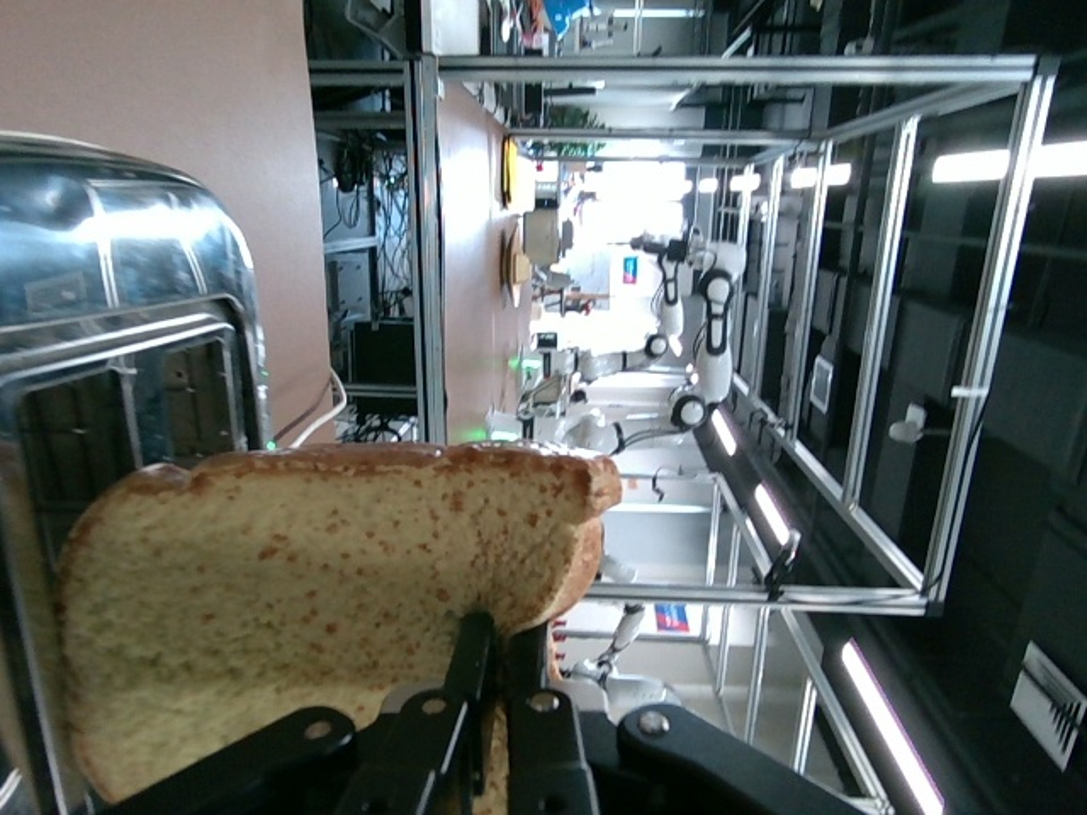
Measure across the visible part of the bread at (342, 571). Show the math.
Physical span: about 13.6 cm
Endpoints: (65, 654), (620, 488)
Apparent span = sqrt((620 - 65)^2 + (654 - 488)^2) = 579 px
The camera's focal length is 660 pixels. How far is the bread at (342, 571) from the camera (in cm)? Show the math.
Distance from the camera = focal length * physical span / apparent span = 660 * 13.6 / 579 = 15.5 cm
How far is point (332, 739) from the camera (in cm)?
10.6
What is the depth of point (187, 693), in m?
0.152
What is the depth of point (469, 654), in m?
0.136
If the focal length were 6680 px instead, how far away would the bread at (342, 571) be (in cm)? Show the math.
Distance from the camera = focal length * physical span / apparent span = 6680 * 13.6 / 579 = 156.9 cm
